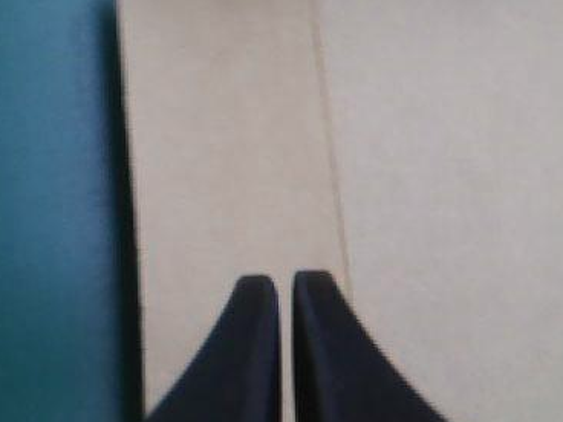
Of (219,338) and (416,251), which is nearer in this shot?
(219,338)

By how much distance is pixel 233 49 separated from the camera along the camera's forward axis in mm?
337

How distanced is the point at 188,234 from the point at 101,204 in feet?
0.125

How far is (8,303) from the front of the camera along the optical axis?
0.975 feet

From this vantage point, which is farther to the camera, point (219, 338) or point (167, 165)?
point (167, 165)

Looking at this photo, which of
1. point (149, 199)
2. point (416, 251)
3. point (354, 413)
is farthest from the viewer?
point (416, 251)

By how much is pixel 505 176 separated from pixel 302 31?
0.125 meters

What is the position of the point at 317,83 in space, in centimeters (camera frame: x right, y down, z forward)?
(1.7, -6.0, 35.3)

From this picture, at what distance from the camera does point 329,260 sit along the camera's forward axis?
34.3 cm

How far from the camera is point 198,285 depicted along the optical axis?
31.2cm

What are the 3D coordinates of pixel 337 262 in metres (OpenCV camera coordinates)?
(0.025, 0.023, 0.344)

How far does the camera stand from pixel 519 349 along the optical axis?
36.7 cm

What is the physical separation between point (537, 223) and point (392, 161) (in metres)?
0.083

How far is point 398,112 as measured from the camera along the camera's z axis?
1.198 ft

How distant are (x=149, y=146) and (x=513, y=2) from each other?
8.51 inches

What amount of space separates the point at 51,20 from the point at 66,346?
0.442 ft

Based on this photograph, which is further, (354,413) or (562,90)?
(562,90)

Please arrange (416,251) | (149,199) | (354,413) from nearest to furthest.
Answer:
(354,413)
(149,199)
(416,251)

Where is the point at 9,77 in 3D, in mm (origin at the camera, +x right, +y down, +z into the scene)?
(-112, -55, 308)

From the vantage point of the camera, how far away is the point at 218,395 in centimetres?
8.4

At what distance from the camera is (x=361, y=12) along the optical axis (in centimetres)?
36.7

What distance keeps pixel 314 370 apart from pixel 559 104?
0.347 m

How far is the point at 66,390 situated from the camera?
300 mm
